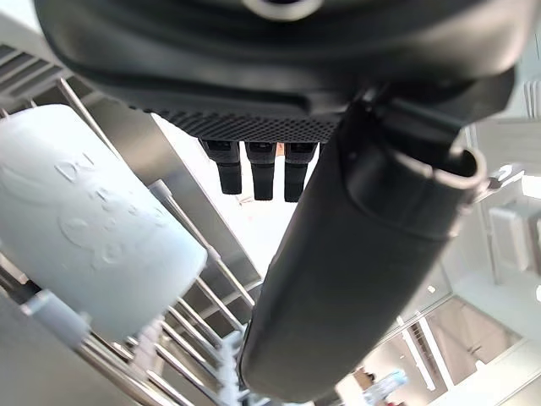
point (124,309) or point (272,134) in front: point (272,134)
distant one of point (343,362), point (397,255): point (343,362)
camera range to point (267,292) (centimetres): 7.5
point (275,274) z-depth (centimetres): 7.0
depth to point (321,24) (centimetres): 3.8
